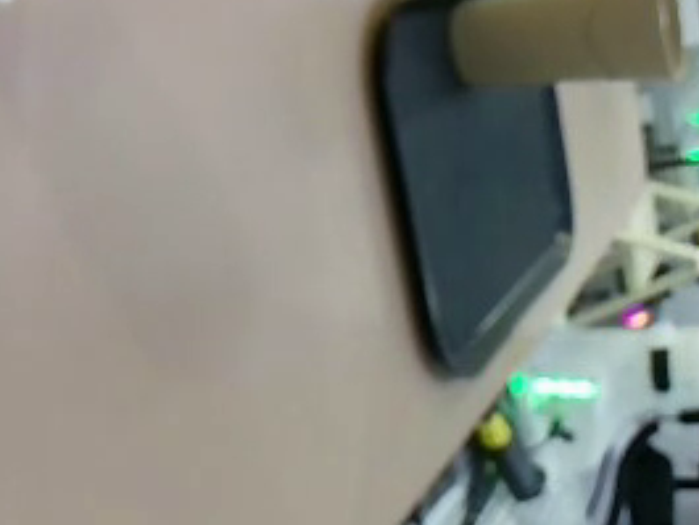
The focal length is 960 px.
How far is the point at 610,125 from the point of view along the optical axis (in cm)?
101.4

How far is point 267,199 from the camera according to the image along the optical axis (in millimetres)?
487

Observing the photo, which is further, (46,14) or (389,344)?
(389,344)

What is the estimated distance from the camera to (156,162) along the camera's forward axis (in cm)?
41.6

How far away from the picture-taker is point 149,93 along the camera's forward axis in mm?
413

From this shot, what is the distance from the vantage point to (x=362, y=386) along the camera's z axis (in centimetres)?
55.8

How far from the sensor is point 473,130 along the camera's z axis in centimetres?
68.3

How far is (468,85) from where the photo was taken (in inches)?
26.48

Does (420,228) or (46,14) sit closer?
(46,14)

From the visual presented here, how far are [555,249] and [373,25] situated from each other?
32.3 centimetres

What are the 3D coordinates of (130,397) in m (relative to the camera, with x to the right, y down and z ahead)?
(-0.093, 0.056, 0.394)

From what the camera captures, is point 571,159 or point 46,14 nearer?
point 46,14

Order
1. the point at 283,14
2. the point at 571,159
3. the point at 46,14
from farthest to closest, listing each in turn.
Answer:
the point at 571,159
the point at 283,14
the point at 46,14

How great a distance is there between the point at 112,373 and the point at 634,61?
1.146ft

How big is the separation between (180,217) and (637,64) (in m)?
0.289

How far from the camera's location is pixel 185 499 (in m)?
0.420

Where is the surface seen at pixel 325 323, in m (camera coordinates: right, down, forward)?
(-0.014, 0.033, 0.528)

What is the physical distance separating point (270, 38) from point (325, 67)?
0.056m

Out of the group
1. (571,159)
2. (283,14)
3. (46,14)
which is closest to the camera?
(46,14)

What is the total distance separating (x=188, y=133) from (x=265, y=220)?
0.070m

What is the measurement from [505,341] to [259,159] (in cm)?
31.0

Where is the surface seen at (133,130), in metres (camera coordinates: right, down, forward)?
(-0.094, -0.056, 0.404)

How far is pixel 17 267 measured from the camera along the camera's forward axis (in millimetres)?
347
